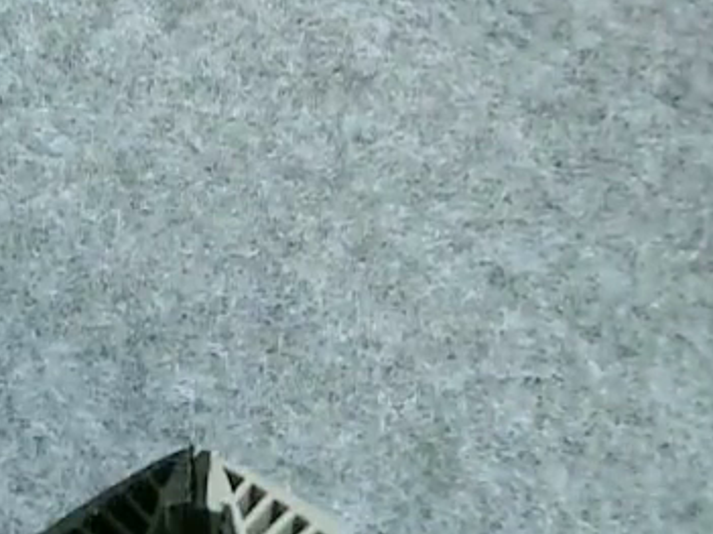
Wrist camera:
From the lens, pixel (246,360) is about 6 in away.
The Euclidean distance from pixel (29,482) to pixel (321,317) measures 2 in.
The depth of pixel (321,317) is 6 in.
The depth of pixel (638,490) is 6 in.
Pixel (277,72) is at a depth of 7 in.
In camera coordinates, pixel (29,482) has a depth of 5 in.
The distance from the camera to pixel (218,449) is 6 in.
